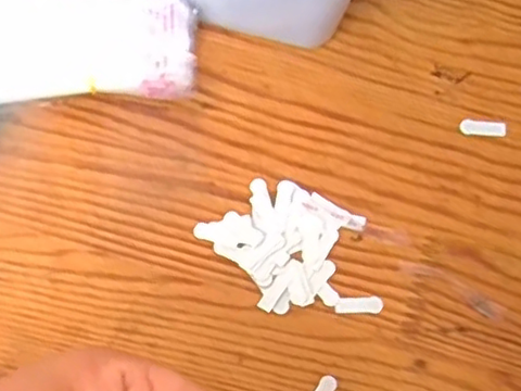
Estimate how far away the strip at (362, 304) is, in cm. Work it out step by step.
Endpoints: (335, 304), (383, 305)
Physical size ≈ 2.3 cm
Size in the image = √((383 - 335)² + (305 - 304)²) = 48 px
Focal length ≈ 690 px
Distance from the camera = focal length · physical size / size in the image = 690 · 2.3 / 48 = 33.1 cm
